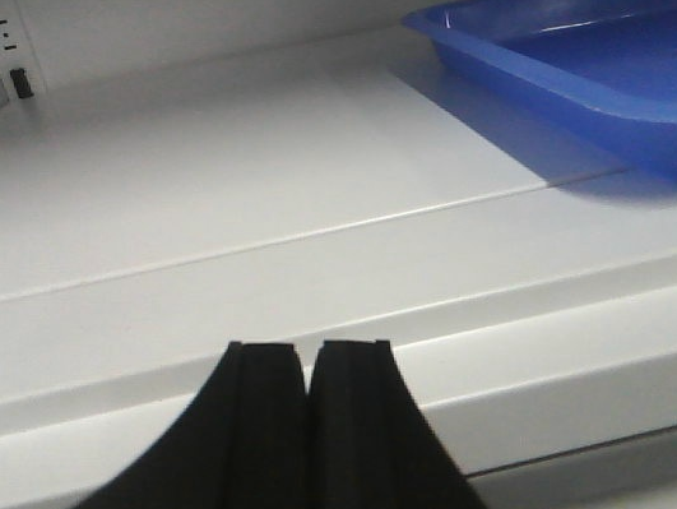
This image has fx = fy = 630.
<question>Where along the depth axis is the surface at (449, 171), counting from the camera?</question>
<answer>The scene depth at the surface at (449, 171) is 24.1 centimetres.</answer>
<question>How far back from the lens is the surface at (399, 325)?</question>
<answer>The z-distance from the camera to the surface at (399, 325) is 16.3 centimetres.</answer>
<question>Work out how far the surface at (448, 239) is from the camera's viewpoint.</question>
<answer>The depth of the surface at (448, 239) is 19.7 centimetres.</answer>
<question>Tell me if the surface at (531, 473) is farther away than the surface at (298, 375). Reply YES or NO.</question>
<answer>YES</answer>
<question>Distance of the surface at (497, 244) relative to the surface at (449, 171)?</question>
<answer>The distance of the surface at (449, 171) from the surface at (497, 244) is about 5.9 centimetres.</answer>
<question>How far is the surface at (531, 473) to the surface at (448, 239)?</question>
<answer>The segment joining the surface at (531, 473) and the surface at (448, 239) has a length of 7.1 centimetres.</answer>
